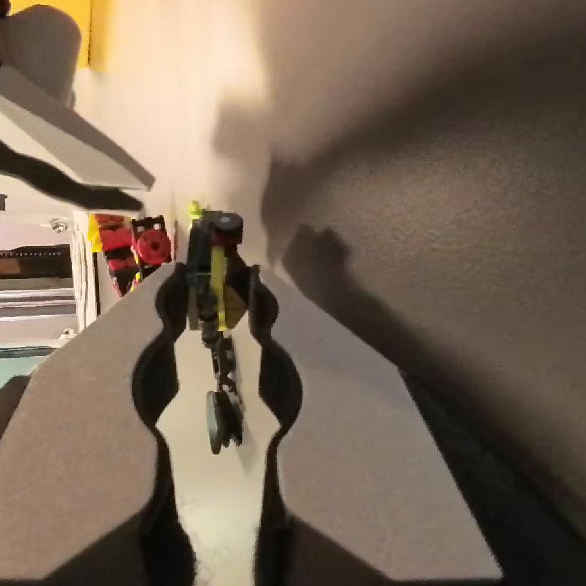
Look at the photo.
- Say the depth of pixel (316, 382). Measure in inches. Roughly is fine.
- around 4 inches
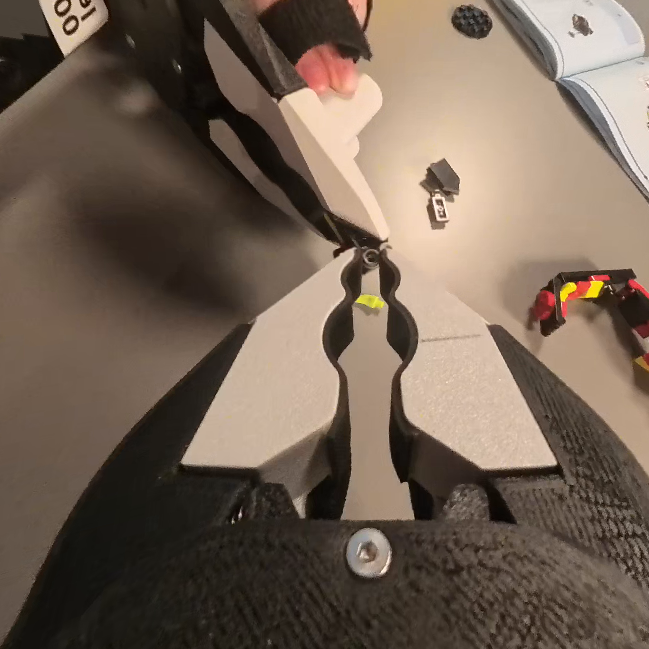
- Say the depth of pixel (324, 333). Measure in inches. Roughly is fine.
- around 4 inches
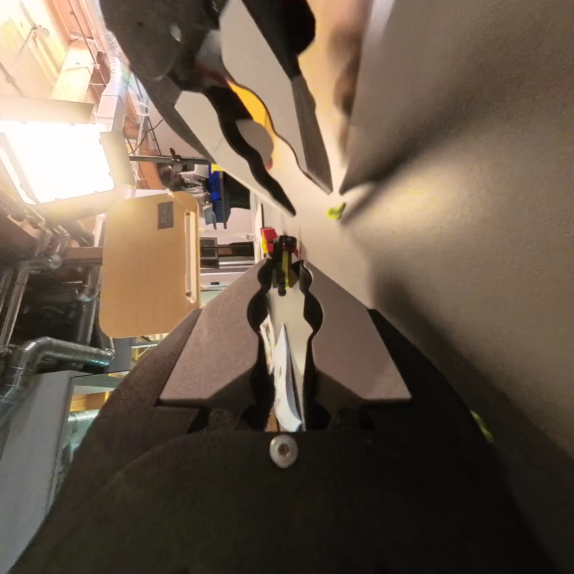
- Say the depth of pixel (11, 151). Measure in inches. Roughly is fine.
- around 25 inches
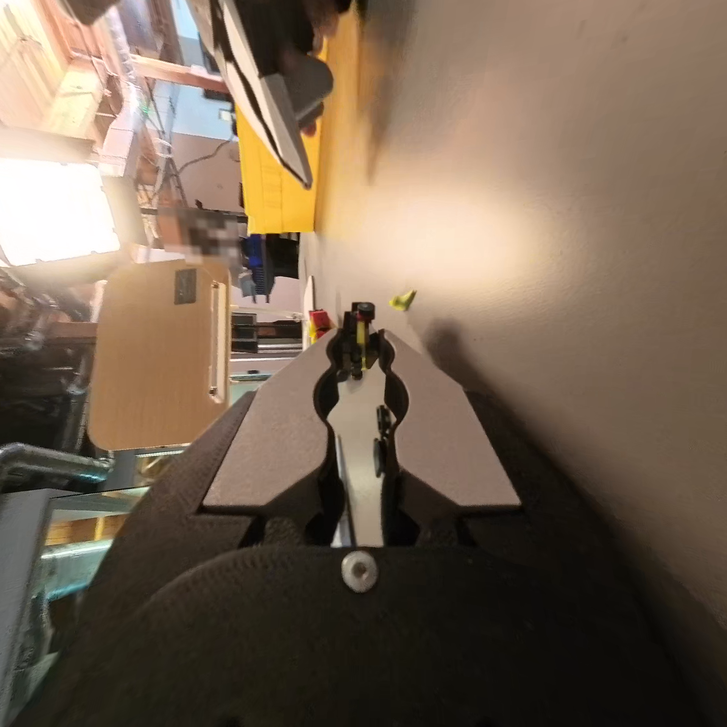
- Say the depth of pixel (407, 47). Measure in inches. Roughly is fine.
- around 6 inches
